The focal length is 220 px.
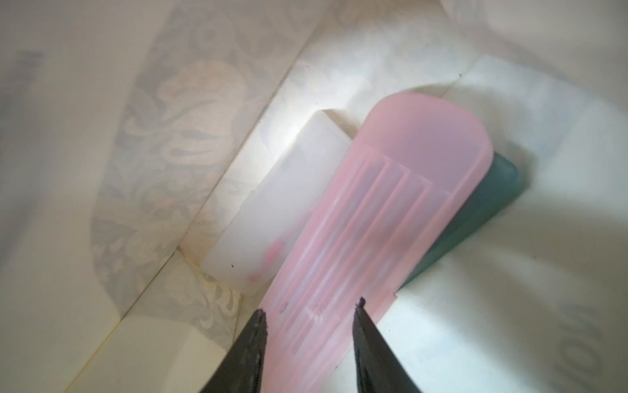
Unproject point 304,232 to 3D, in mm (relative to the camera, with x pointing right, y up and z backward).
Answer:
(-3, -24, -151)

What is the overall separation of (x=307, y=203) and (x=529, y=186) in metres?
0.14

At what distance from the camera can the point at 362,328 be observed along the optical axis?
0.08 m

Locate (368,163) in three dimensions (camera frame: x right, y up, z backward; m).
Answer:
(0.037, 0.018, -0.136)

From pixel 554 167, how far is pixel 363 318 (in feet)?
0.39

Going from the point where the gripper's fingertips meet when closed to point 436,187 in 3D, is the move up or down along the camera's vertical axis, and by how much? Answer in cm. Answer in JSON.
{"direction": "up", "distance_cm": 5.4}

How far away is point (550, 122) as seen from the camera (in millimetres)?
110

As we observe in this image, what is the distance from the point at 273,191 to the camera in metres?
0.18

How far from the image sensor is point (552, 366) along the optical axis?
10.9 cm

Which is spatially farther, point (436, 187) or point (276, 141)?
point (276, 141)

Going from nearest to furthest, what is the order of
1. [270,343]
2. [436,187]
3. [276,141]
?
[436,187], [270,343], [276,141]

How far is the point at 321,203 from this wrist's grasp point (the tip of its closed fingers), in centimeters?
7.0

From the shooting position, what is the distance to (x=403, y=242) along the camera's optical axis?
0.12m

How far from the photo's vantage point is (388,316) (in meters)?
0.16

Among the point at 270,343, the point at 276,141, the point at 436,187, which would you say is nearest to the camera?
the point at 436,187

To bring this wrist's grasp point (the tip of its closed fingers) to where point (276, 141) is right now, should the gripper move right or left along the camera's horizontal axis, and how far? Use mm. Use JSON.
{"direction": "left", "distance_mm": 26}

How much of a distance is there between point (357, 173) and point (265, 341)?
3.80 inches

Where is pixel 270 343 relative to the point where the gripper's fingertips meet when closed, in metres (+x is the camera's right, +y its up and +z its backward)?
(-0.026, -0.042, -0.052)

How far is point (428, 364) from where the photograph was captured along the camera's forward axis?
0.14m

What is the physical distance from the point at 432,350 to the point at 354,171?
11.9cm

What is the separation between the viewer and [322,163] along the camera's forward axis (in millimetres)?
170

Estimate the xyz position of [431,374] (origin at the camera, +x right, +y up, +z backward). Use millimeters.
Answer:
(77, -105, -138)

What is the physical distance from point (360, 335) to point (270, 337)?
0.09m

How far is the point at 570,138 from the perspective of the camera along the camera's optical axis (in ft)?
0.35

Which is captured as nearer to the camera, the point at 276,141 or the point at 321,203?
the point at 321,203
